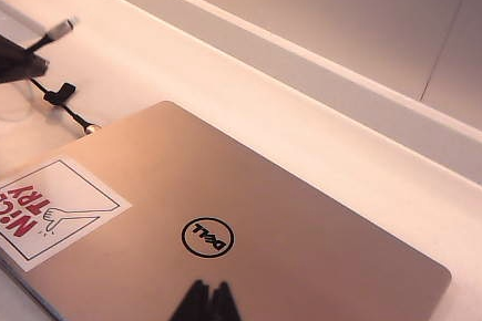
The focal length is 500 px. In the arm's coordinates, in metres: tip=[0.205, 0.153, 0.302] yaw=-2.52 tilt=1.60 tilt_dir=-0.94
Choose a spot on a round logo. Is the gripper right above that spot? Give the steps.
Round logo: pixel (206, 237)
Going straight down, the gripper lands: below the image
Gap right in the image ≈ 0.004 m
Gap up in the image ≈ 0.219 m
Image right, in the arm's axes = (cos(yaw), sin(yaw)) = (cos(-2.52), sin(-2.52)) = (-0.813, -0.582)
Image up, in the arm's axes = (-sin(yaw), cos(yaw)) = (0.582, -0.813)
Move = gap right × image right + gap up × image up = 0.004 × (-0.813, -0.582) + 0.219 × (0.582, -0.813) = (0.124, -0.180) m
Goal = tip + move = (0.205, 0.153) + (0.124, -0.180) = (0.329, -0.027) m
Distance to move = √(0.124² + (-0.180)²) = 0.219 m
Lined up (within 0.02 m)? 0.219 ≥ 0.02, so no
